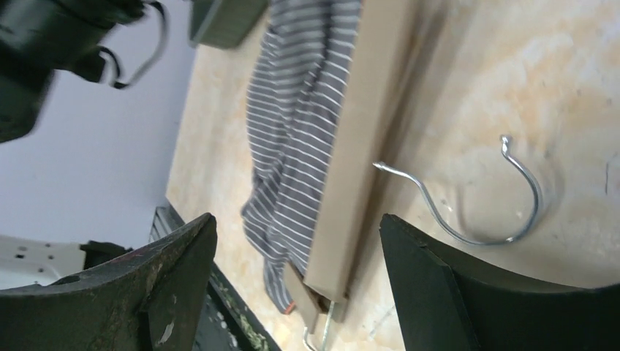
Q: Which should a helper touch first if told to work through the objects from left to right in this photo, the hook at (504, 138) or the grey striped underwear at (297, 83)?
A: the grey striped underwear
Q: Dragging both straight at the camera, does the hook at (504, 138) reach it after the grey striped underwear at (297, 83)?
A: no
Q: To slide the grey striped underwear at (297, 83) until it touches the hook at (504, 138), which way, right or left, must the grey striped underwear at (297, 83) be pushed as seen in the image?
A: right
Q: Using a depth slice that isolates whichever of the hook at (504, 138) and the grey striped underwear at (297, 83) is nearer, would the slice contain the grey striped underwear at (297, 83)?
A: no
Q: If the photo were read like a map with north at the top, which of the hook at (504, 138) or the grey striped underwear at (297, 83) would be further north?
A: the grey striped underwear
